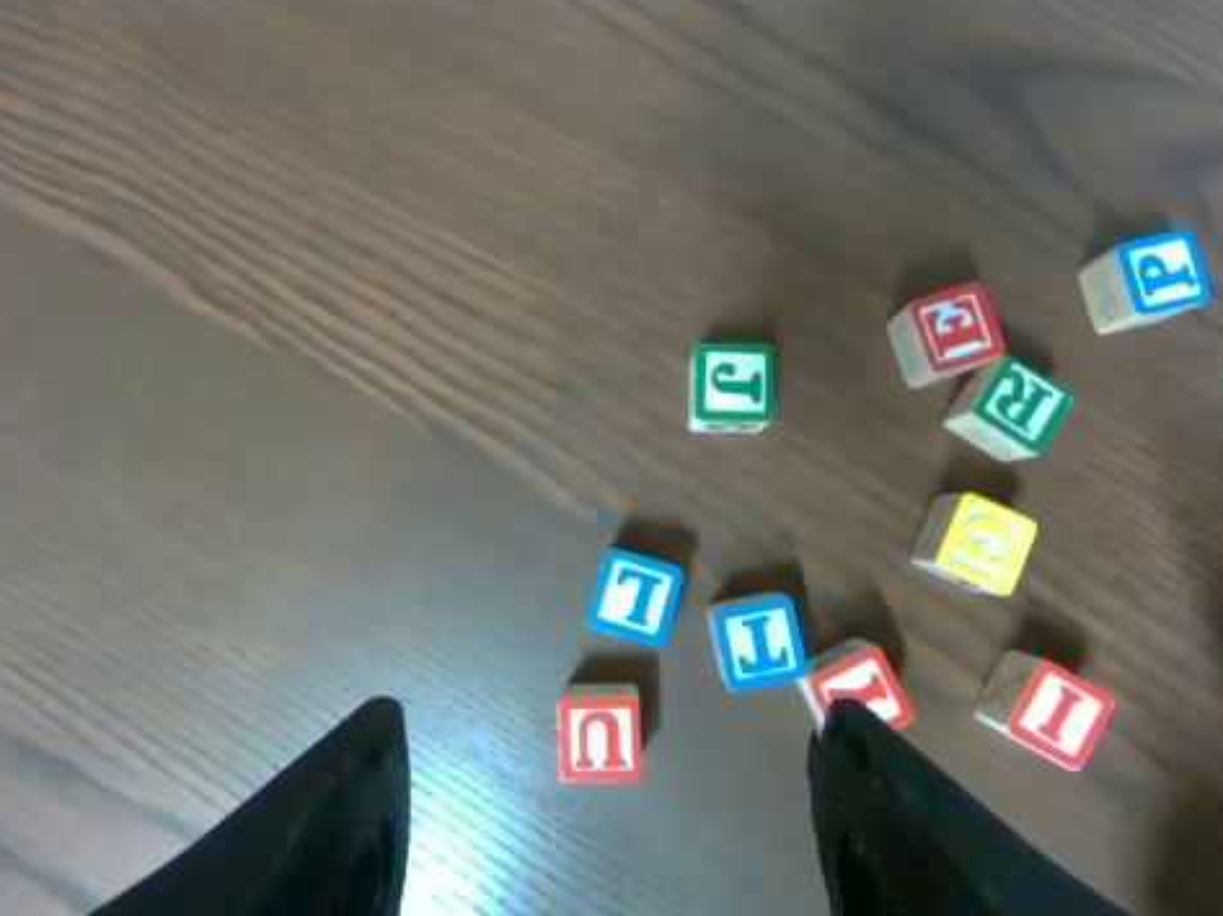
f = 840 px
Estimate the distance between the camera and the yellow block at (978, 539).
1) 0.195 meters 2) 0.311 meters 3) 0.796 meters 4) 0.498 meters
2) 0.311 meters

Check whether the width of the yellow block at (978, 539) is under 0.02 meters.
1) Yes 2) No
2) No

